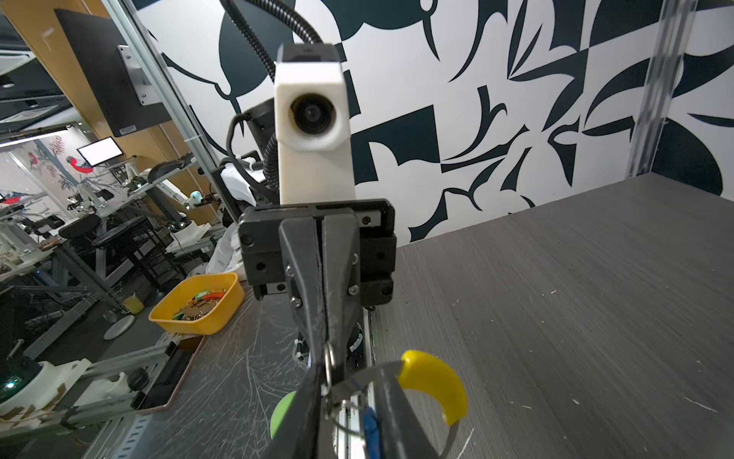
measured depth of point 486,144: 64 centimetres
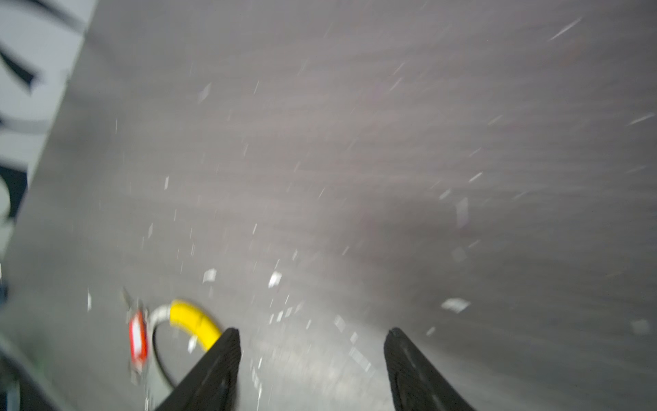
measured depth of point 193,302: 23 centimetres
